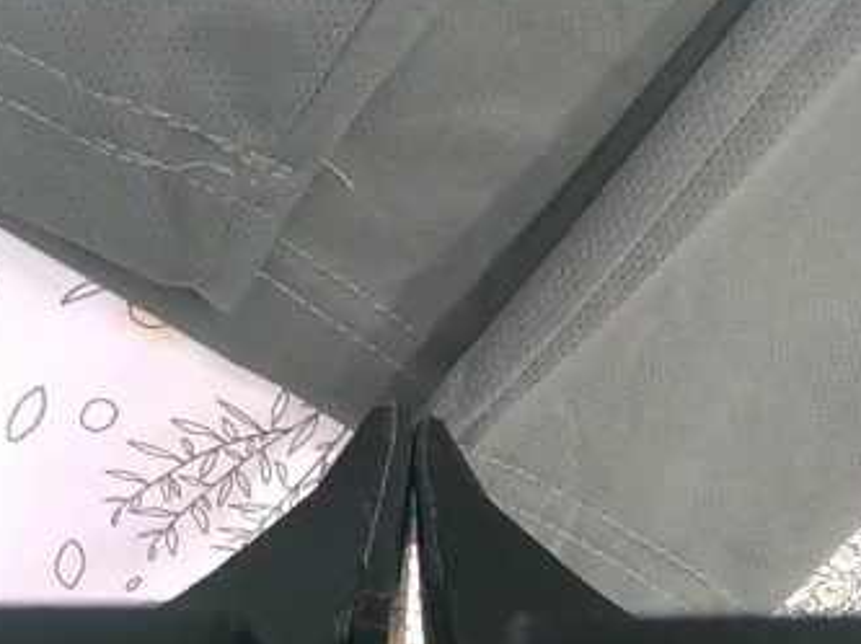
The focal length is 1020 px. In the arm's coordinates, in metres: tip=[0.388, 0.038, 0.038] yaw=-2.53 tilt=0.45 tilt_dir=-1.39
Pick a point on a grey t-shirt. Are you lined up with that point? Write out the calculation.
Grey t-shirt: pixel (774, 68)
Spot straight below the gripper: (381, 356)
Error right in the picture ≈ 0.059 m
Error up in the picture ≈ 0.047 m
Picture right, in the arm's axes = (cos(yaw), sin(yaw)) = (cos(-2.53), sin(-2.53)) = (-0.819, -0.574)
Picture up, in the arm's axes = (-sin(yaw), cos(yaw)) = (0.574, -0.819)
Move = error right * picture right + error up * picture up = 0.059 * (-0.819, -0.574) + 0.047 * (0.574, -0.819) = (-0.021, -0.072) m
New position = tip + move = (0.388, 0.038) + (-0.021, -0.072) = (0.367, -0.034) m
Length of the move = sqrt((-0.021)^2 + (-0.072)^2) = 0.075 m
Lined up (within 0.02 m)? 0.075 >= 0.02, so no
